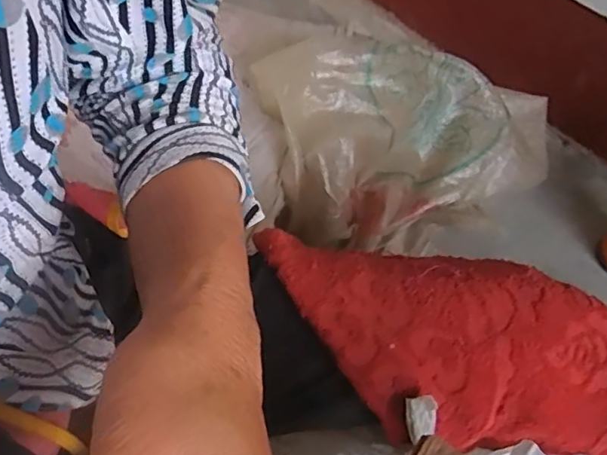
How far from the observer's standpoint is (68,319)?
0.941ft

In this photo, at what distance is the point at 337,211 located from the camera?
680 mm

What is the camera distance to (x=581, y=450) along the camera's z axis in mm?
394

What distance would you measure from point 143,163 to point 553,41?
38.35 inches

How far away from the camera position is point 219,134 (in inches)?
10.22

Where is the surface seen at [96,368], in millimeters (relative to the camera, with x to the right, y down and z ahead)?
(-119, 81, 294)

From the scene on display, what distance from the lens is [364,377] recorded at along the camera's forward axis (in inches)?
15.03

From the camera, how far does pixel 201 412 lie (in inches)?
6.17

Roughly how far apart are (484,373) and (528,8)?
0.84 m

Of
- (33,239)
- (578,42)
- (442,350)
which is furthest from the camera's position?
(578,42)

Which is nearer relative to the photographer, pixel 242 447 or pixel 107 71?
pixel 242 447

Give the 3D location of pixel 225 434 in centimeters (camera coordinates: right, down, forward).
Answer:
(-2.3, 6.2, 15.7)

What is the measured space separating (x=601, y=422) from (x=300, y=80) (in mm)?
491

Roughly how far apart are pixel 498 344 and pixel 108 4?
1.060 ft

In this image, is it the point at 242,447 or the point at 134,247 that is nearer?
the point at 242,447

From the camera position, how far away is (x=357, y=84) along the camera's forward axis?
0.72m

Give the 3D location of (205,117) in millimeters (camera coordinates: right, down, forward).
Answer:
(-48, -53, 260)

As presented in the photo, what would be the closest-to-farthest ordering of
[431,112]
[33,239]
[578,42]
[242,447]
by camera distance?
[242,447]
[33,239]
[431,112]
[578,42]

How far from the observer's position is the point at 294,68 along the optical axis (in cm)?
70.2

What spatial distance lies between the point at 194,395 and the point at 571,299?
1.094 feet

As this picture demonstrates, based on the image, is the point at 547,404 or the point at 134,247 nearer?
the point at 134,247

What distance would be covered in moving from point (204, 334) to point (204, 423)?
28 millimetres

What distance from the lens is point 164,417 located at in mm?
153
